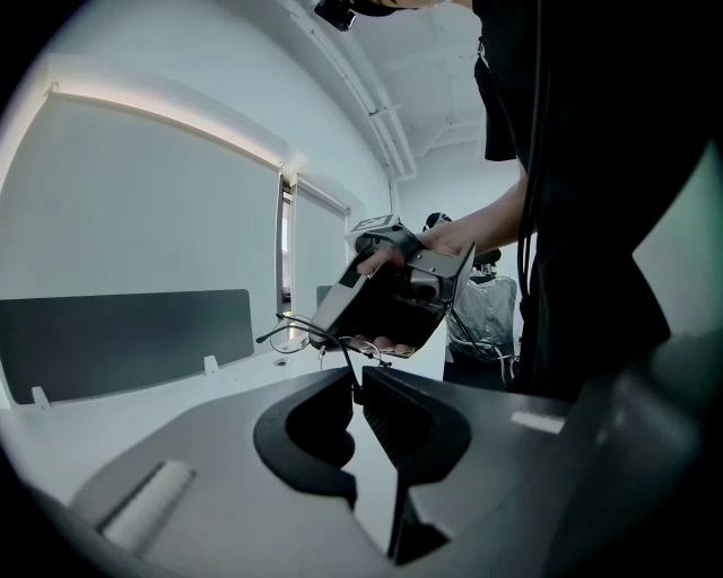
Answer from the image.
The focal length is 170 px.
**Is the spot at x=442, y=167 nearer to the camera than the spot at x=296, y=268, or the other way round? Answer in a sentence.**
The spot at x=296, y=268 is closer.

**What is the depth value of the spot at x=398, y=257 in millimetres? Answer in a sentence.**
The depth is 179 mm.

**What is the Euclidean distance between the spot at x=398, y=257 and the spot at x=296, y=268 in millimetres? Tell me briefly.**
Around 1096 mm.

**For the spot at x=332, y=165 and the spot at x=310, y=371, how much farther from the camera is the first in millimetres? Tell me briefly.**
Something like 828 mm.

